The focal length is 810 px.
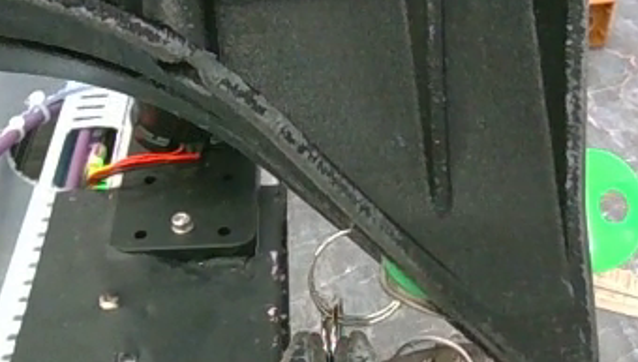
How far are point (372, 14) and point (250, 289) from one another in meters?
0.258

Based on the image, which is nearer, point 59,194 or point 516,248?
point 516,248

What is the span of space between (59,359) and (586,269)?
266 millimetres

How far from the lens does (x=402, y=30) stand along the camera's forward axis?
5.18 inches

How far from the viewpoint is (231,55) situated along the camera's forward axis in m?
0.127

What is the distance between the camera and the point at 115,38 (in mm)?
118

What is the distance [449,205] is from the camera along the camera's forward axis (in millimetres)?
131

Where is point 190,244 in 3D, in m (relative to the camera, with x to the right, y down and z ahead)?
(-0.060, 0.031, 0.384)

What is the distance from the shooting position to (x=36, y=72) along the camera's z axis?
0.153 metres

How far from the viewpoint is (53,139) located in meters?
0.464

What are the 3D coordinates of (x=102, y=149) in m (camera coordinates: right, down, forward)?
(-0.120, -0.017, 0.457)

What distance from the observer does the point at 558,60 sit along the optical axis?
0.131 metres

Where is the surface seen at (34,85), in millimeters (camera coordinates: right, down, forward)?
(-172, -57, 504)

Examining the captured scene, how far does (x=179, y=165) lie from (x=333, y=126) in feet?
1.014

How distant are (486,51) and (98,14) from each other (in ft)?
0.198

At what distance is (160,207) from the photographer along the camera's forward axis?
404mm

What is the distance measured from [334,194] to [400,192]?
11mm

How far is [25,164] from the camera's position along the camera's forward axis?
0.449 metres

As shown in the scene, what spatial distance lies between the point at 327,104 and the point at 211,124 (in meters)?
0.024
